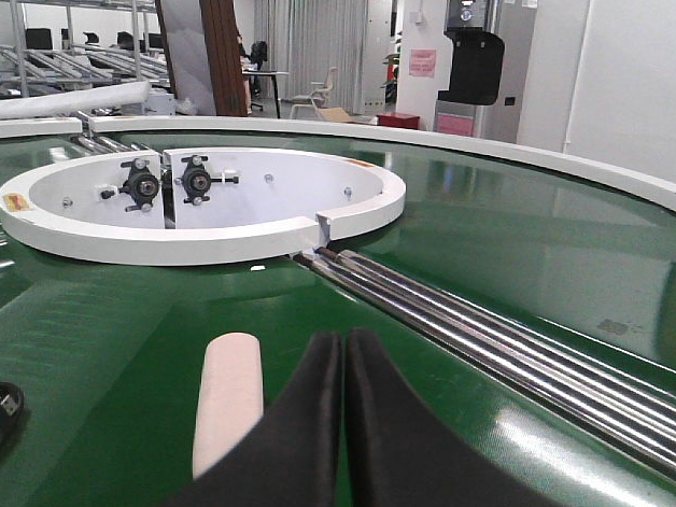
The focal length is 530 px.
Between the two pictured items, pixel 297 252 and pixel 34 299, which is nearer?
pixel 34 299

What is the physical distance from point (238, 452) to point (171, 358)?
41.3 cm

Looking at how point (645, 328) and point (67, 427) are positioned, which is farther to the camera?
point (645, 328)

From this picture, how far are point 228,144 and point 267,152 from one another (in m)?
0.348

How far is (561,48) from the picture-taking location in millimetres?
3403

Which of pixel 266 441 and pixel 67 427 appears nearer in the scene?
pixel 266 441

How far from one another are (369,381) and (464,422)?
334mm

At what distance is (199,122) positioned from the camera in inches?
64.71

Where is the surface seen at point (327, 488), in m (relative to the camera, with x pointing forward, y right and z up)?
(0.067, -0.001, -0.029)

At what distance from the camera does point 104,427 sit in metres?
0.377

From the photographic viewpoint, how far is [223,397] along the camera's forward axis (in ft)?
1.057

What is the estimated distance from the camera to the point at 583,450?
376mm

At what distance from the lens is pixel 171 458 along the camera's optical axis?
353mm

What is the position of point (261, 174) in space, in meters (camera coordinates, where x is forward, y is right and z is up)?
(1.172, -0.170, 0.175)

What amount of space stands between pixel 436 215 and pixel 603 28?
9.862 feet

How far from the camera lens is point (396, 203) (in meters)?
0.824

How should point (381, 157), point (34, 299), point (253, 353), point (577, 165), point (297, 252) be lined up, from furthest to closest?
point (381, 157) → point (577, 165) → point (297, 252) → point (34, 299) → point (253, 353)

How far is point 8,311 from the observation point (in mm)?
522

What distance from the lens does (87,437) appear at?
368 millimetres

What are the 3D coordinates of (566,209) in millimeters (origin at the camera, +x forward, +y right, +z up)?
(976, 420, 82)

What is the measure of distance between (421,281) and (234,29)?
170.8 cm

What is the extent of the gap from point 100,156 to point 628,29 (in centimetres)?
321.2

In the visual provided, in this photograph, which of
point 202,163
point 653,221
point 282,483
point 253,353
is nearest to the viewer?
point 282,483
